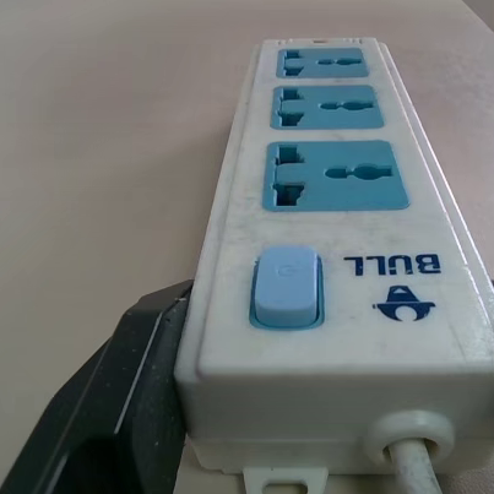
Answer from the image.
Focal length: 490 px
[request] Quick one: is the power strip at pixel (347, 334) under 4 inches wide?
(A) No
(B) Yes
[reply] B
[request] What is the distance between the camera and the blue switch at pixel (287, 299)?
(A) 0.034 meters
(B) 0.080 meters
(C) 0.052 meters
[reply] B
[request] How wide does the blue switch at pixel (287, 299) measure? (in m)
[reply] 0.011 meters.
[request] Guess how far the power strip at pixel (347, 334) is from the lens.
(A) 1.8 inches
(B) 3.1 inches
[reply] B
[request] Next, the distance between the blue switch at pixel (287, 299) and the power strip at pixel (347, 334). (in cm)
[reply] 1.1 centimeters.
